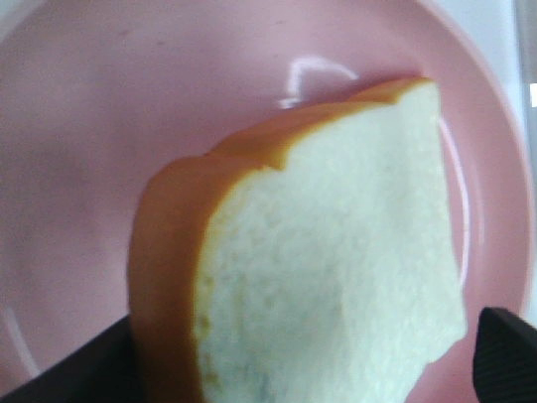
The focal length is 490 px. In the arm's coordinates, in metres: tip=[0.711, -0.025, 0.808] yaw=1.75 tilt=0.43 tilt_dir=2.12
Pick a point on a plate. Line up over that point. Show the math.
Plate: at (117, 88)
Going straight down, the gripper lands at: (243, 269)
Error right in the picture ≈ -0.038 m
Error up in the picture ≈ 0.062 m
Picture right, in the arm's axes = (cos(yaw), sin(yaw)) = (cos(1.75), sin(1.75)) = (-0.178, 0.984)
Picture up, in the arm's axes = (-sin(yaw), cos(yaw)) = (-0.984, -0.178)
Move = error right * picture right + error up * picture up = -0.038 * (-0.178, 0.984) + 0.062 * (-0.984, -0.178) = (-0.054, -0.048) m
New position = tip + move = (0.711, -0.025) + (-0.054, -0.048) = (0.657, -0.073) m
Distance to move = sqrt((-0.054)^2 + (-0.048)^2) = 0.072 m
Lined up before moving (within 0.02 m)? 0.072 >= 0.02, so no
